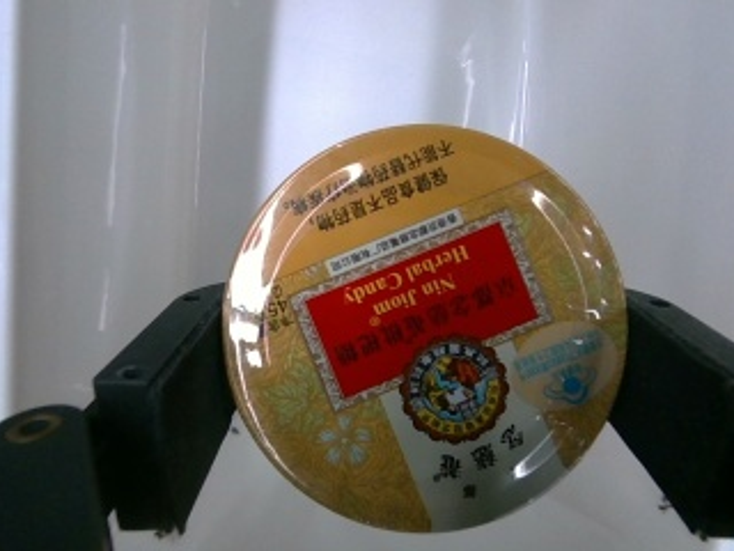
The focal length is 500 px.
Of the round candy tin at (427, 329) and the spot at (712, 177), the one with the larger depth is the spot at (712, 177).
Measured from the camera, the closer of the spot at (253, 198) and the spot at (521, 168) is the spot at (521, 168).
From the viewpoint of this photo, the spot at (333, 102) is 23 centimetres away.
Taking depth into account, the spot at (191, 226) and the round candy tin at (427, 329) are 18 centimetres apart.
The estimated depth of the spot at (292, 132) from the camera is 23 centimetres.
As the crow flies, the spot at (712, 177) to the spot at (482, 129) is 13 centimetres.
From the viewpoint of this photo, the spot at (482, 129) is 24 centimetres away.
